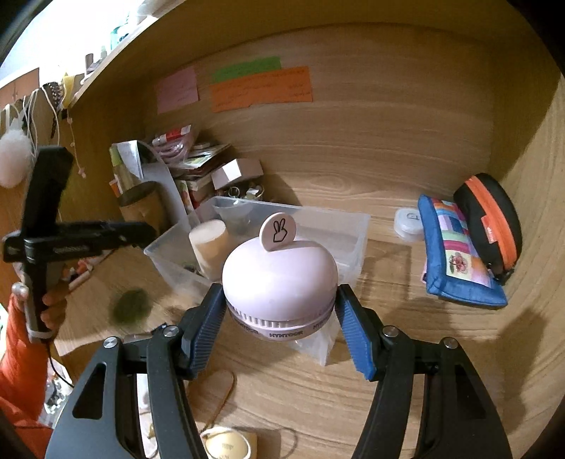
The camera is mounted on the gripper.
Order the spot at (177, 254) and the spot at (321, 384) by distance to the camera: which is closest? The spot at (321, 384)
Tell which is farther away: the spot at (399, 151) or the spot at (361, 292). The spot at (399, 151)
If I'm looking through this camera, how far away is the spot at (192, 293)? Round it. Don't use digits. Twenty-five centimetres
